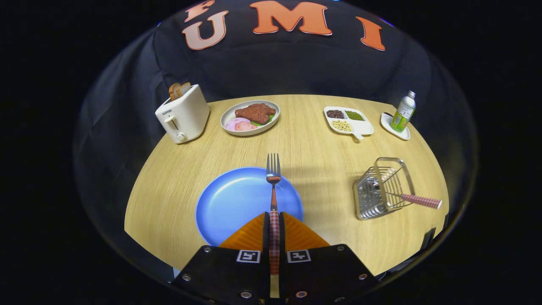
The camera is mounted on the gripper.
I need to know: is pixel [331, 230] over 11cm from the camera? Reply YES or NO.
YES
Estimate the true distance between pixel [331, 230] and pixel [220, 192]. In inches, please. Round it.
9in
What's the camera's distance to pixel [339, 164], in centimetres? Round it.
29cm
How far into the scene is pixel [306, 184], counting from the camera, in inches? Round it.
11in
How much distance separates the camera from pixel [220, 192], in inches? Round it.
10in
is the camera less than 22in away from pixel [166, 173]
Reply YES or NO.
YES
